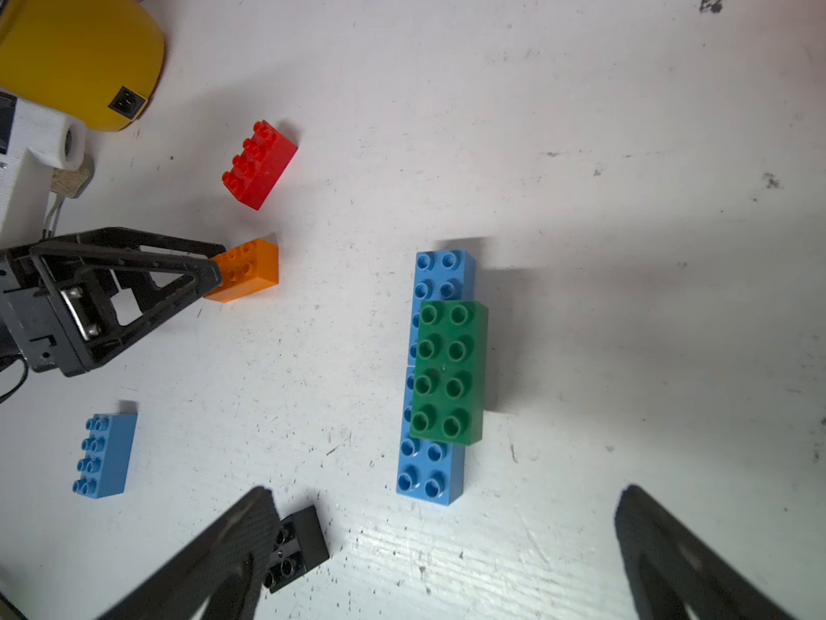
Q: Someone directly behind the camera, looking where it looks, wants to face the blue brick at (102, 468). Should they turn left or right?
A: left
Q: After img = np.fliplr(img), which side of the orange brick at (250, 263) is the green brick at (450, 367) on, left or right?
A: left
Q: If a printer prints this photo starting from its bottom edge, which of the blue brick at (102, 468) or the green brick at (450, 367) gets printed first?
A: the blue brick
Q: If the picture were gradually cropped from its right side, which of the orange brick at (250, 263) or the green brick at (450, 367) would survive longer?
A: the orange brick
